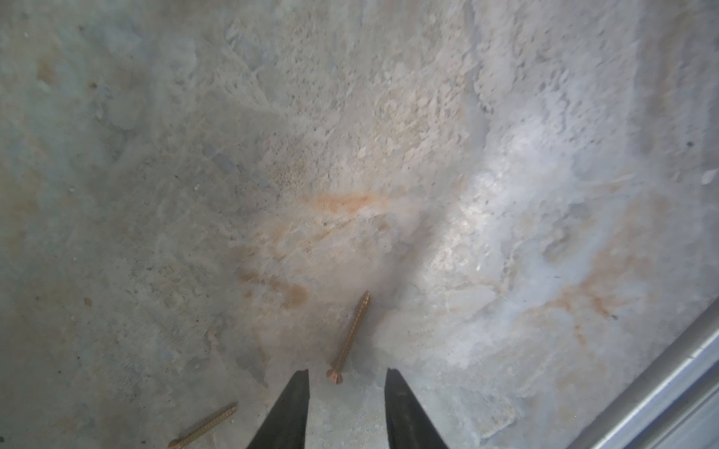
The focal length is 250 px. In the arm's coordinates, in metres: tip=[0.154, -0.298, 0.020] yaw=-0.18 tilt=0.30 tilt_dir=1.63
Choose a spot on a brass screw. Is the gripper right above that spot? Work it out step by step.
Brass screw: pixel (335, 373)
Going straight down, the gripper lands at: (347, 357)
Error right in the picture ≈ -0.005 m
Error up in the picture ≈ -0.007 m
Picture right, in the arm's axes = (cos(yaw), sin(yaw)) = (cos(-0.18), sin(-0.18)) = (0.984, -0.179)
Picture up, in the arm's axes = (-sin(yaw), cos(yaw)) = (0.179, 0.984)
Move = error right × picture right + error up × picture up = -0.005 × (0.984, -0.179) + (-0.007) × (0.179, 0.984) = (-0.006, -0.006) m
Goal = tip + move = (0.154, -0.298) + (-0.006, -0.006) = (0.148, -0.304) m
Distance to move = √((-0.006)² + (-0.006)²) = 0.008 m
Lined up (within 0.02 m)? 0.008 < 0.02, so yes
